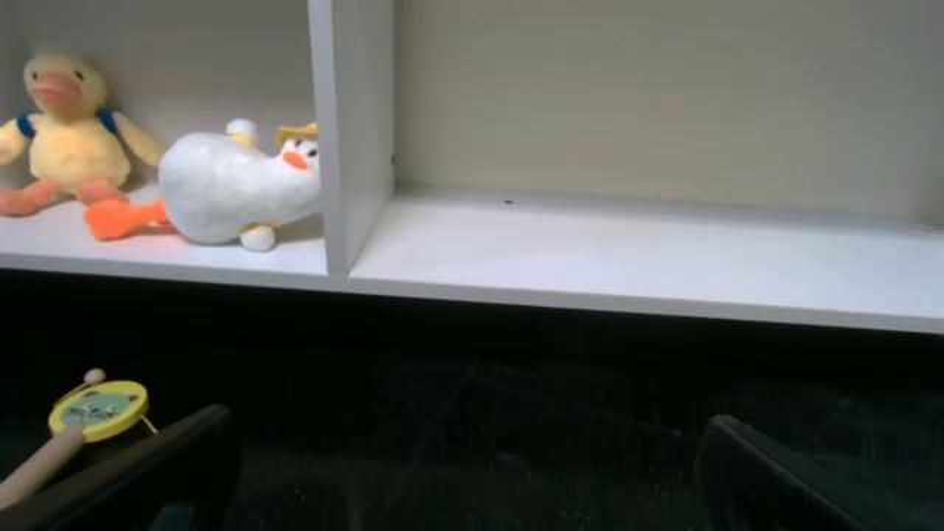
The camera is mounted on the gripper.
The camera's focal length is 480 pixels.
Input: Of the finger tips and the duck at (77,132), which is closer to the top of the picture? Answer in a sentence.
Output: The duck at (77,132) is nearer the top of the picture than the finger tips.
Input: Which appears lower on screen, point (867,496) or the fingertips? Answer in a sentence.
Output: In the camera image, point (867,496) appears lower than the fingertips.
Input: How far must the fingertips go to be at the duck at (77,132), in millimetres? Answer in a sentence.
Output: Measured from the fingertips, the duck at (77,132) is 439 millimetres away.
